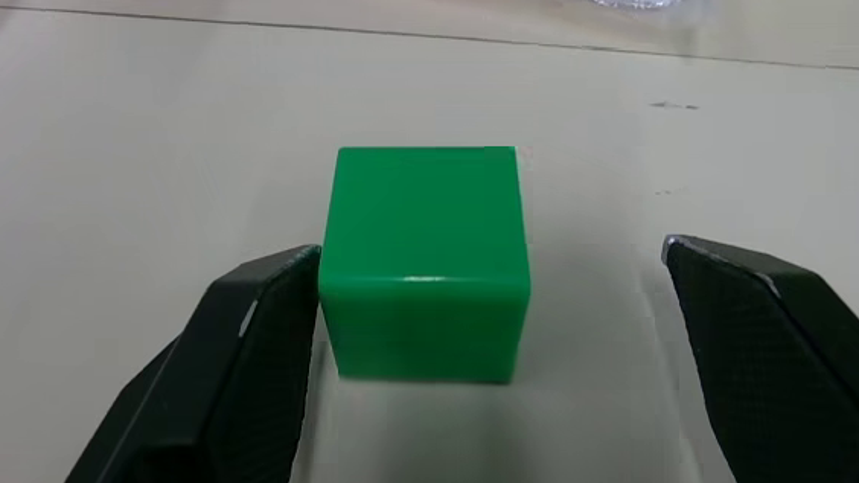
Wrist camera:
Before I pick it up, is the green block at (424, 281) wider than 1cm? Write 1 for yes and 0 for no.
1

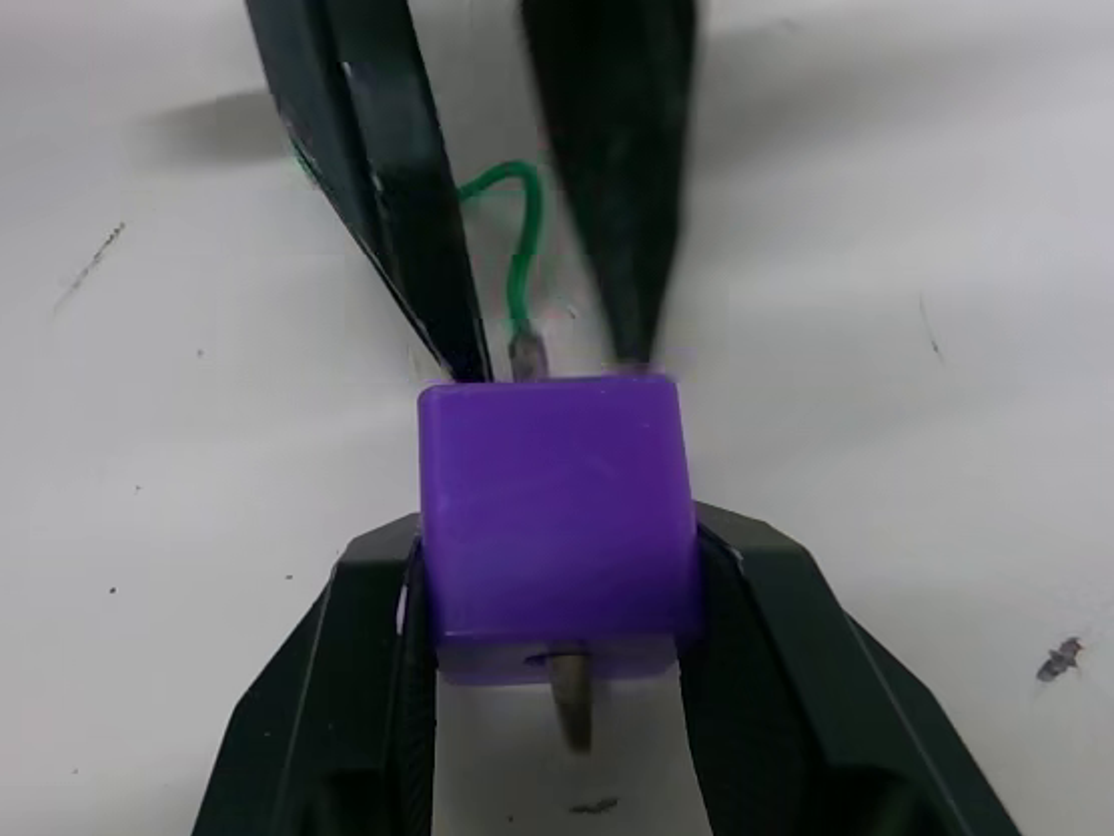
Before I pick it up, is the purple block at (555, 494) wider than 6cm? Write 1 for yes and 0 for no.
0

